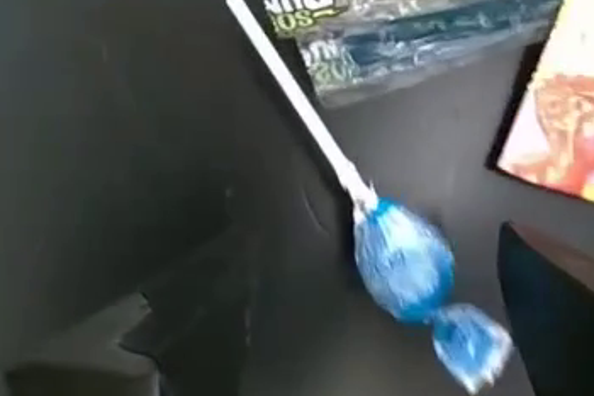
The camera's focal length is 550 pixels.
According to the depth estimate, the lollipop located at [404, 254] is 111 millimetres from the camera.
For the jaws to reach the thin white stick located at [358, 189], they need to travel 4 millimetres left, 6 millimetres up and 14 millimetres forward.
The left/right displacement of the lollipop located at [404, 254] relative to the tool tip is 5 millimetres right.
